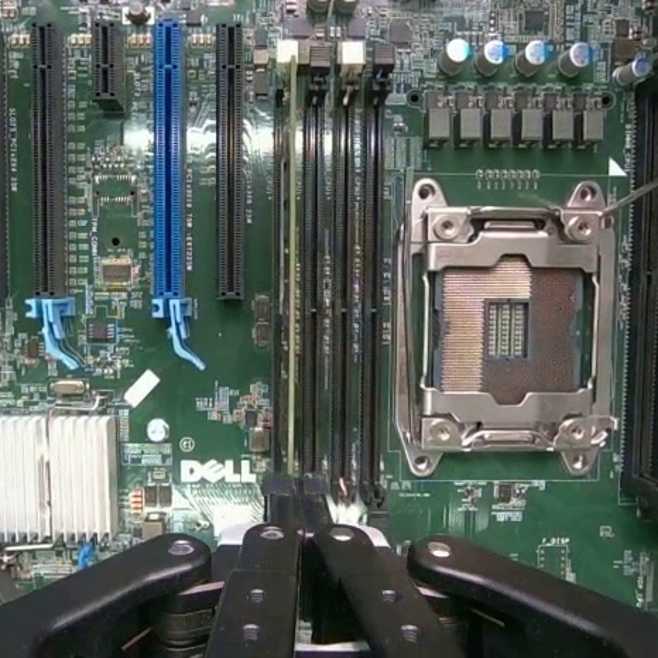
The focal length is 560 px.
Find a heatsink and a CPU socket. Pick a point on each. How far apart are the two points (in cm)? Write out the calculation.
Heatsink: pixel (47, 466), depth ≈ 18.9 cm
CPU socket: pixel (507, 287), depth ≈ 19.2 cm
Difference across the image ≈ 17.0 cm
Depth difference = 19.2 − 18.9 = 0.3 cm
Straight-line distance = √(difference across the image² + depth difference²) = √(17.0² + 0.3²) = 17.0 cm
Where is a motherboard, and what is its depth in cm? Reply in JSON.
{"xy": [291, 228], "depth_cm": 19.0}
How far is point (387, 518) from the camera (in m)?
0.195
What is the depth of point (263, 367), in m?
0.195
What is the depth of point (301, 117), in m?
0.188
